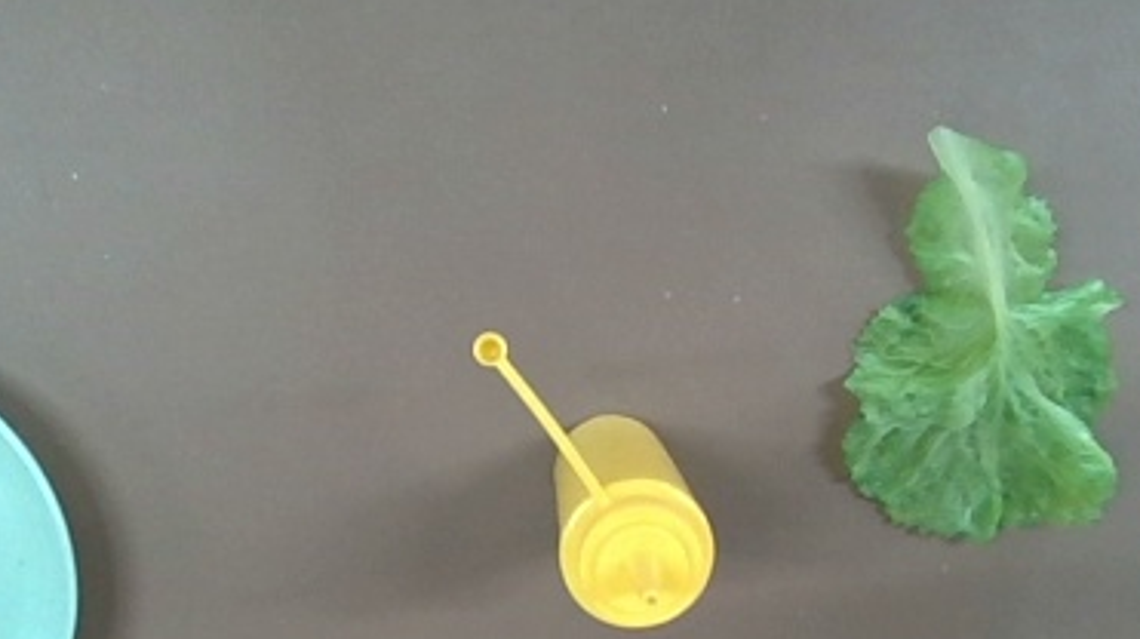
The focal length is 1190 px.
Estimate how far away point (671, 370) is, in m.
0.493
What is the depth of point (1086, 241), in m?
0.485
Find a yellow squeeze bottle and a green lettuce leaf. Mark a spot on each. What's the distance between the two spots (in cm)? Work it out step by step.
Yellow squeeze bottle: at (640, 551), depth ≈ 35.5 cm
Green lettuce leaf: at (981, 382), depth ≈ 47.7 cm
Offset in the image plane ≈ 15.8 cm
Depth offset = 47.7 − 35.5 = 12.2 cm
Total distance = √(offset in the image plane² + depth offset²) = √(15.8² + 12.2²) = 20.0 cm
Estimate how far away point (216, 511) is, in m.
0.503
